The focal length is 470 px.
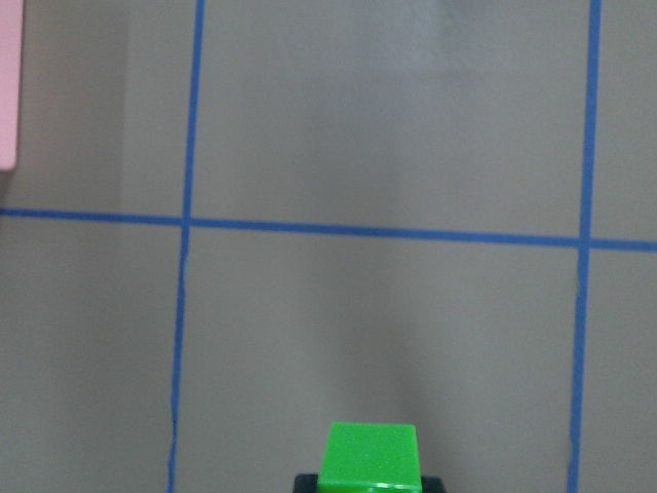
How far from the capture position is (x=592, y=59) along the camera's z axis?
44.8 centimetres

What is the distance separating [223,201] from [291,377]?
19.8 centimetres

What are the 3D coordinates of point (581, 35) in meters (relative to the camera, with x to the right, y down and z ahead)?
(0.239, -0.199, 0.450)

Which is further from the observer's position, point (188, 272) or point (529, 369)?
point (188, 272)

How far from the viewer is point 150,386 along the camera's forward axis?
20.32 inches

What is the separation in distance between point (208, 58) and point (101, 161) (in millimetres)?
168

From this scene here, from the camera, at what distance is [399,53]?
0.479 meters

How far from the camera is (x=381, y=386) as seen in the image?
0.474 metres

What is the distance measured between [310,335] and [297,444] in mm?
112

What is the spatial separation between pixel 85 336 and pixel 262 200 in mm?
253

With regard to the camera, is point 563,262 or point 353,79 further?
point 353,79

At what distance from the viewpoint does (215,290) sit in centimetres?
50.6

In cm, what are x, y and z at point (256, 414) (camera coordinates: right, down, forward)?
(-7.7, 17.7, 49.5)

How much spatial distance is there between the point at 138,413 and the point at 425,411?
1.011 ft

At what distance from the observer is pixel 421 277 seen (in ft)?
1.543

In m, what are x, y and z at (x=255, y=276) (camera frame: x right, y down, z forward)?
(-0.079, 0.033, 0.499)

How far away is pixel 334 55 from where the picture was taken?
490 millimetres

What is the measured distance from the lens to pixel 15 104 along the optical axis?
54.3cm

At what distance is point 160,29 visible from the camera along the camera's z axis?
52.4 centimetres

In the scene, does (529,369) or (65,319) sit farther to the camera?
(65,319)

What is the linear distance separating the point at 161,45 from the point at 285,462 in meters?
0.467
